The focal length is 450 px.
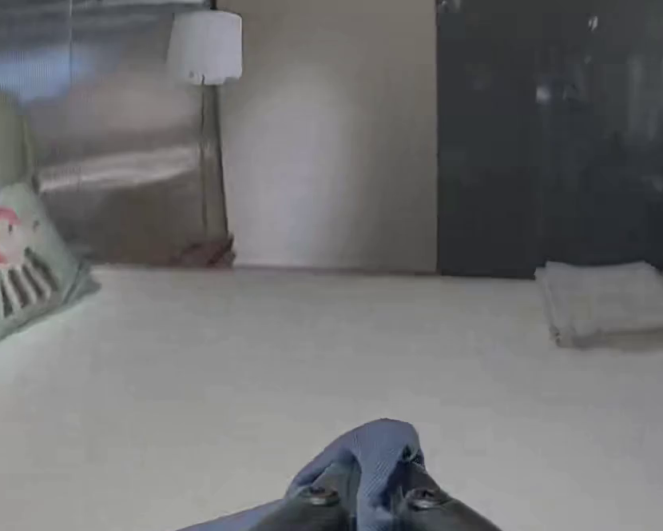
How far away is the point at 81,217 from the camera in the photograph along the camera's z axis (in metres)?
1.788

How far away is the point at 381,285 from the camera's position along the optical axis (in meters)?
1.056

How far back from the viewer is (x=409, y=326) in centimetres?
83.9

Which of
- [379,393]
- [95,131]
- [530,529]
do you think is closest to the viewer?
[530,529]

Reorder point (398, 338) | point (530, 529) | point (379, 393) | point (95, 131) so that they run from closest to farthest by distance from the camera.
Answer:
point (530, 529) → point (379, 393) → point (398, 338) → point (95, 131)

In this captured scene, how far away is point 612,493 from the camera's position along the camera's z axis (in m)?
0.381

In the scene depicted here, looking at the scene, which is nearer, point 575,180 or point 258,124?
point 575,180

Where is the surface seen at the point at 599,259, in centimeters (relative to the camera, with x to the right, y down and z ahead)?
(158.3, -4.0, 237.4)

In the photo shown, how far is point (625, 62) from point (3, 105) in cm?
292.6

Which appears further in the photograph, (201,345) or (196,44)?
(196,44)

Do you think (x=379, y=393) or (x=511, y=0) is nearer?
(x=379, y=393)

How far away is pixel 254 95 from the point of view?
2682 mm

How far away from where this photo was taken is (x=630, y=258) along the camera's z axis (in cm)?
231.0

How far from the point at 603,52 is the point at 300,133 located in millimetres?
1834

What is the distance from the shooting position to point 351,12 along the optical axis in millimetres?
2376

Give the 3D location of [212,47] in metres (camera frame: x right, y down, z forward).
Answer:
(-0.570, -0.993, 1.905)

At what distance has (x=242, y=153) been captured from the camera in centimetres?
281.2

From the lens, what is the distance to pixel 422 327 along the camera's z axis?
2.711 ft

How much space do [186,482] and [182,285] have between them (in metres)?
0.742

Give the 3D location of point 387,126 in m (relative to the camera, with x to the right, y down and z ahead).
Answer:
(0.308, -0.799, 2.518)

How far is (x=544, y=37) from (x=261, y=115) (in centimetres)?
173.0

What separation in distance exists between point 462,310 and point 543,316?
6.53 inches

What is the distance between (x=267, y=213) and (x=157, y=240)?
0.795 metres
